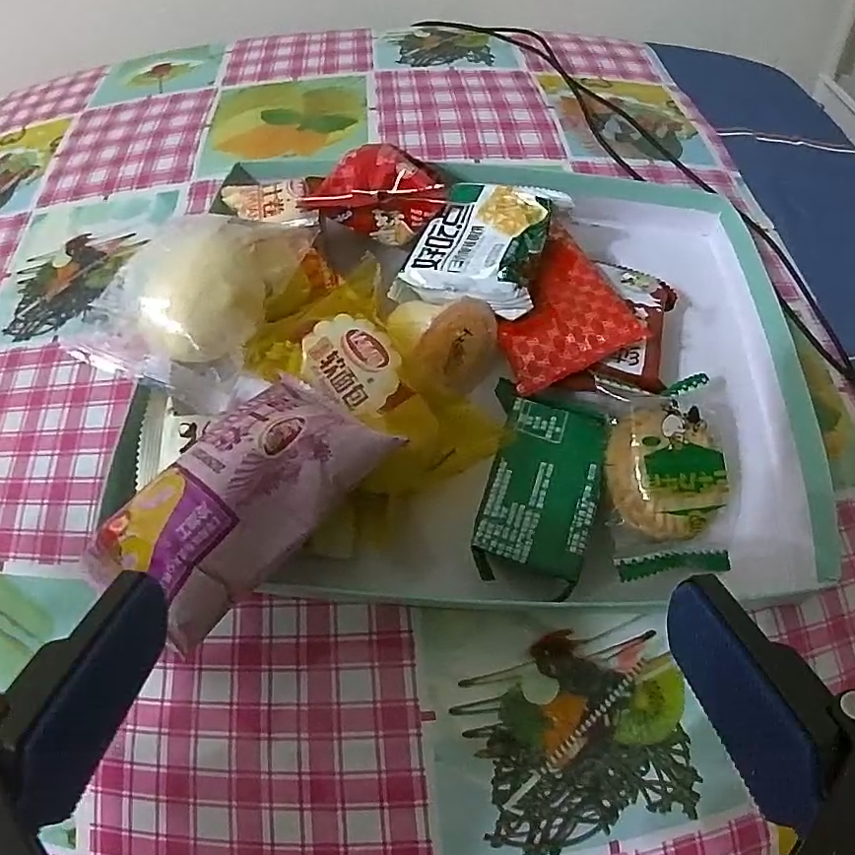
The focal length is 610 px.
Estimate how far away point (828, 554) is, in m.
0.197
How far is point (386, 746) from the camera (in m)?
0.184
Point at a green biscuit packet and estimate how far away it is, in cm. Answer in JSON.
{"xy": [546, 479], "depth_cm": 21.6}
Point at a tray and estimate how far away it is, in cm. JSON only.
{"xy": [775, 528], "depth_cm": 22.7}
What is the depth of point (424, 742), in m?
0.186
